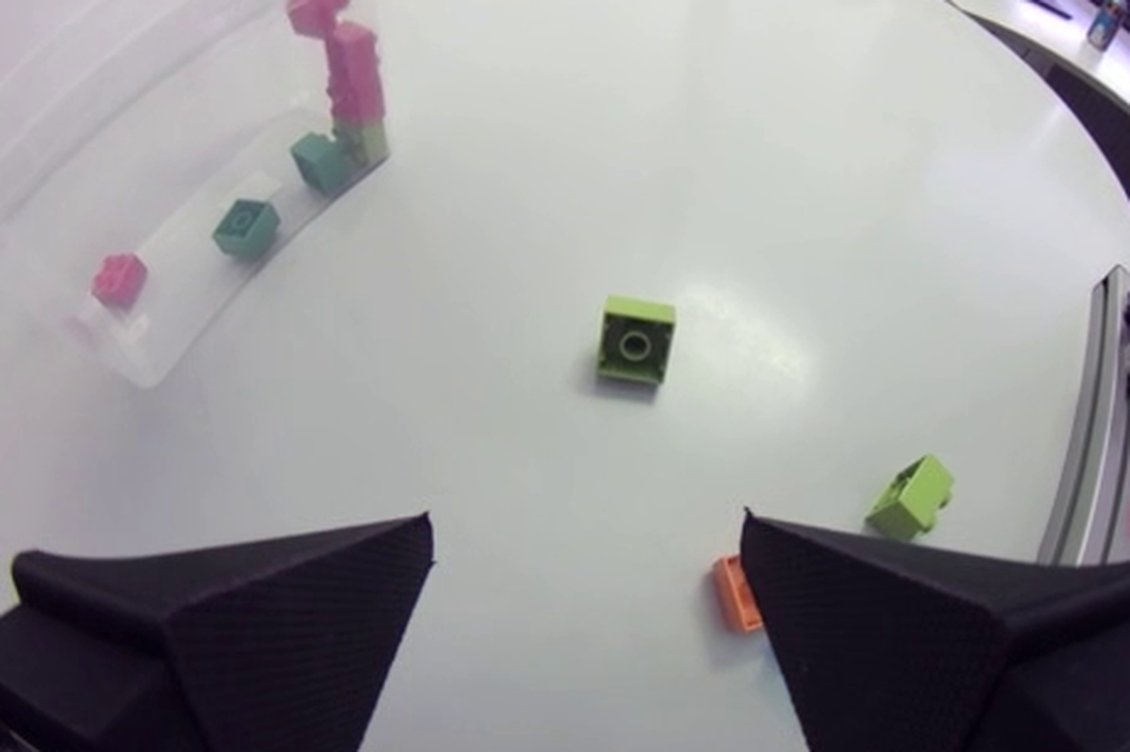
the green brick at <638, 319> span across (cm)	3.2
